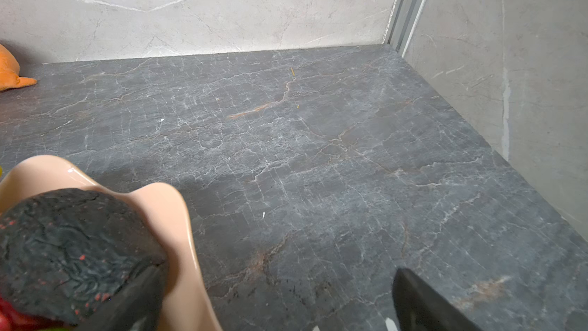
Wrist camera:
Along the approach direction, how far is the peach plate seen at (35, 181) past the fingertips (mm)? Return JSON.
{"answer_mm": 60}

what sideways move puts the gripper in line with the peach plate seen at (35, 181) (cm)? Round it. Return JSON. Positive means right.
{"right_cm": -16}

